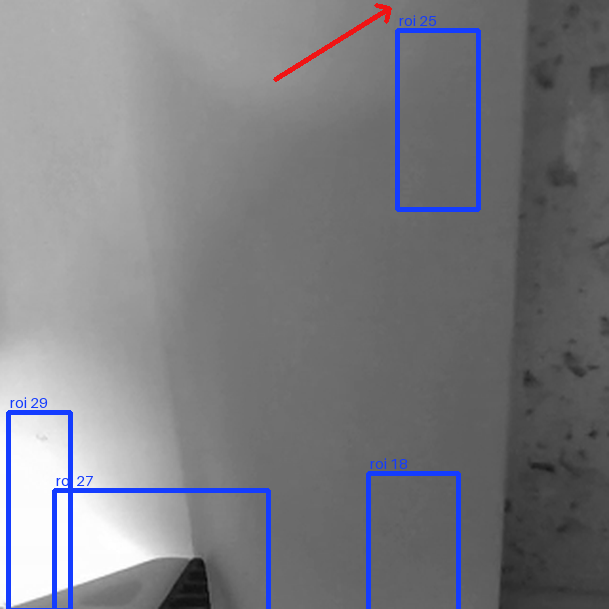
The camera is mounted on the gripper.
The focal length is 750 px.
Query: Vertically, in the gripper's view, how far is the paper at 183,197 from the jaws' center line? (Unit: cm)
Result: 4.9 up
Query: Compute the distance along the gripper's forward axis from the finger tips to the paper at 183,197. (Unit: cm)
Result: 0.7
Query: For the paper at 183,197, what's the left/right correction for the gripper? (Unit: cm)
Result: 1.7 to the left
